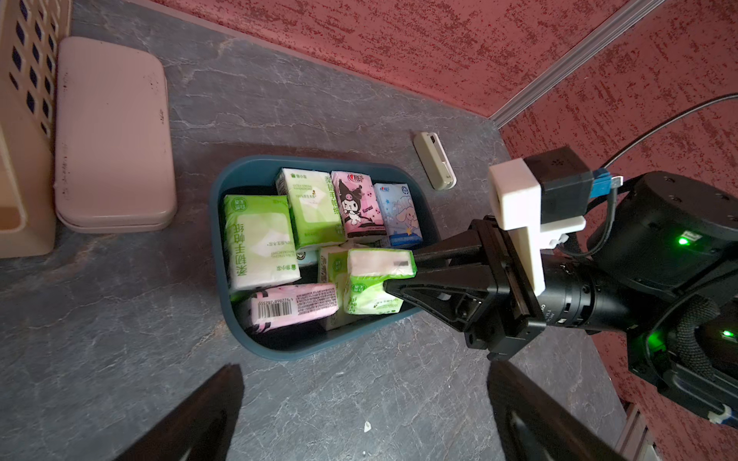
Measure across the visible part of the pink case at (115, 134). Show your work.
True span ≈ 16.4 cm
Opposite edges: (115, 44), (115, 232)
Span in the image = 232 − 44 = 188 px
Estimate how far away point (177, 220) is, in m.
0.24
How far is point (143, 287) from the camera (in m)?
0.21
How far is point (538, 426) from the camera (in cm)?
6.9
